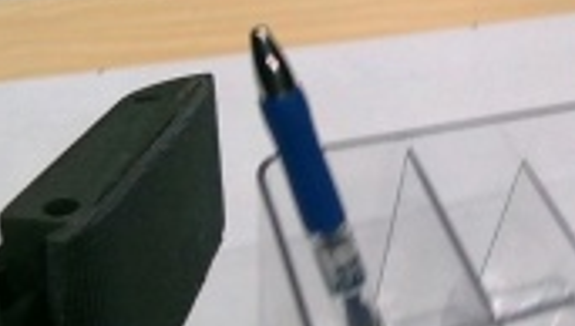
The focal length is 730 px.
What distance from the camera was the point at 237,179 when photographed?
0.319 meters

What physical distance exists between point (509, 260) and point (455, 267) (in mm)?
38

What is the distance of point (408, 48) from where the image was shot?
0.381 meters

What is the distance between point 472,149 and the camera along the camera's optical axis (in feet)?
0.677

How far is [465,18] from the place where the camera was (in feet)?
1.431

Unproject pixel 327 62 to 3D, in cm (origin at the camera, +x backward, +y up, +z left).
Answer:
(-37.1, 5.1, -2.1)

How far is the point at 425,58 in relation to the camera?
375 millimetres

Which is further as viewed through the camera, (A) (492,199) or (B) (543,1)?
(B) (543,1)

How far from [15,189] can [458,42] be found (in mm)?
225

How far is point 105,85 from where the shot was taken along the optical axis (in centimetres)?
35.6

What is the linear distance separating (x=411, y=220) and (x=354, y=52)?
18.2cm

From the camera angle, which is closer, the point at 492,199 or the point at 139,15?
the point at 492,199

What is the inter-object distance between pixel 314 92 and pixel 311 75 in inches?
0.51

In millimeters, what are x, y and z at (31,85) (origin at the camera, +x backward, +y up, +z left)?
(-356, 36, 113)

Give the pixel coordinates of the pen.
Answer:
(314,199)

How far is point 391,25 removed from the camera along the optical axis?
0.428 metres

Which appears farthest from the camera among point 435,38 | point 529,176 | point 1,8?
point 1,8

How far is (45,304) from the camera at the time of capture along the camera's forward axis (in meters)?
0.074

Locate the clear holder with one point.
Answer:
(502,300)
